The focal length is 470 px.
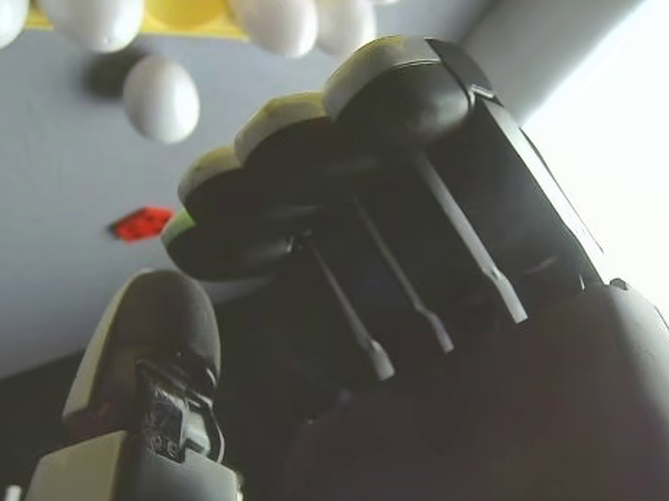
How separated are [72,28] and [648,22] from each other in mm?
348

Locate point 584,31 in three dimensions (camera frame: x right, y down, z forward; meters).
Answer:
(0.188, -0.166, 0.344)

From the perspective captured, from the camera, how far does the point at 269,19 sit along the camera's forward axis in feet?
0.767

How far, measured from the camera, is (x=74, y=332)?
0.579 metres

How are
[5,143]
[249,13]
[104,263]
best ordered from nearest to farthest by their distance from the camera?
[249,13], [5,143], [104,263]

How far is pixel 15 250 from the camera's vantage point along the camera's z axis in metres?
0.388

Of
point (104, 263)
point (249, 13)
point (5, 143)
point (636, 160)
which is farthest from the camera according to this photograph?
point (104, 263)

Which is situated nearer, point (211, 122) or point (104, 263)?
point (211, 122)

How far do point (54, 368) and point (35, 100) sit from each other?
0.445 metres

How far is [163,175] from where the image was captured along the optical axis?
0.396 metres

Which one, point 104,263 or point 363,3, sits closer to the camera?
point 363,3

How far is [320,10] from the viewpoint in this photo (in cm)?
25.5

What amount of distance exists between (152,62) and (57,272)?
0.253 m

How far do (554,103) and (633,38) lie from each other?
2.76 inches

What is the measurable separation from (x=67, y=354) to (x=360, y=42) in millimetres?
561

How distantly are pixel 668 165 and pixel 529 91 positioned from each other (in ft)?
0.405

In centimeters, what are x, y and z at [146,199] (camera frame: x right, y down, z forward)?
(-15.7, -4.2, 41.5)

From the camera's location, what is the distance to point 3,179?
318 millimetres

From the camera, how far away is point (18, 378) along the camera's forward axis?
1.931 ft

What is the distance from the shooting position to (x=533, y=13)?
0.369 metres

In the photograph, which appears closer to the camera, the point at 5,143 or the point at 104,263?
the point at 5,143

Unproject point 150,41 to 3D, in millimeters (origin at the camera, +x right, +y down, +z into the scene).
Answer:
(-101, -116, 278)

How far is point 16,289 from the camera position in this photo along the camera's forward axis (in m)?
0.438
